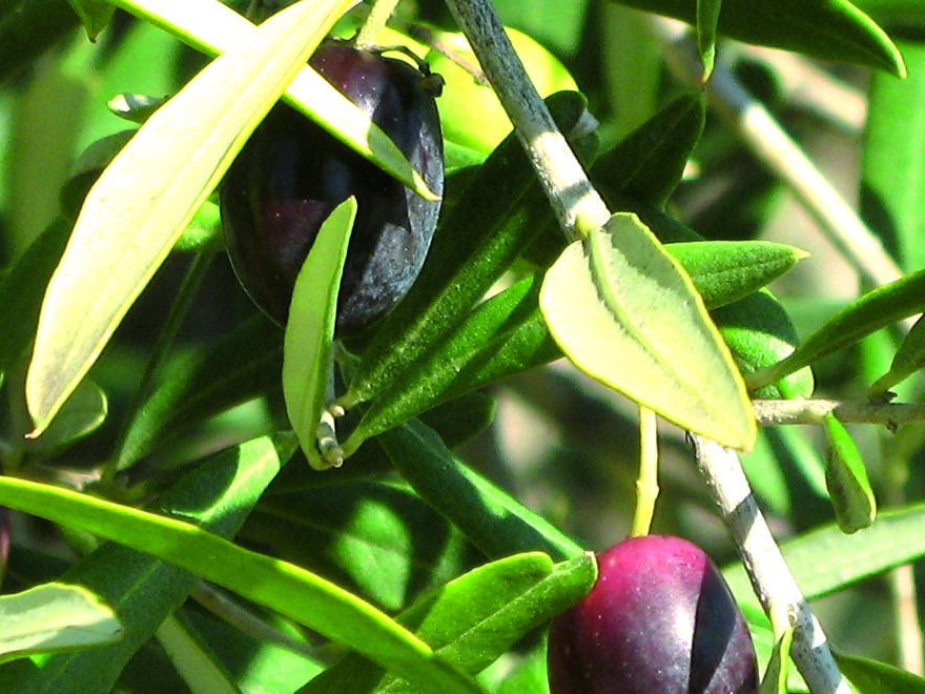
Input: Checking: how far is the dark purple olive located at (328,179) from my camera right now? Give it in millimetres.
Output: It's 220 mm away.
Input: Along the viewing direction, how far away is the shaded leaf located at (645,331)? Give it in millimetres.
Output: It's 181 mm away.
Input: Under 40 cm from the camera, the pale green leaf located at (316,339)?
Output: Yes.
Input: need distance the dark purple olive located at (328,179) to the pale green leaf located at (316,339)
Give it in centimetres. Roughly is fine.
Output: 3 cm
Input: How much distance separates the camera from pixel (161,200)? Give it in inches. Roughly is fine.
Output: Around 7 in.
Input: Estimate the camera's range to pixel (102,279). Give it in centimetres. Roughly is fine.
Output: The camera is 17 cm from pixel (102,279).
